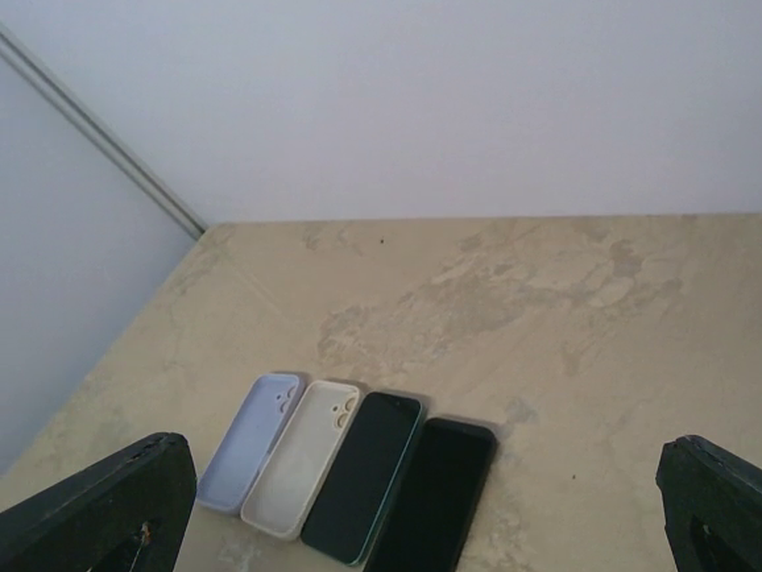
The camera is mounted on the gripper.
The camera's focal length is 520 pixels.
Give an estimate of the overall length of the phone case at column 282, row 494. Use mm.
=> 152 millimeters
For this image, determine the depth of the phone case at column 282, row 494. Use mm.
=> 480 millimeters
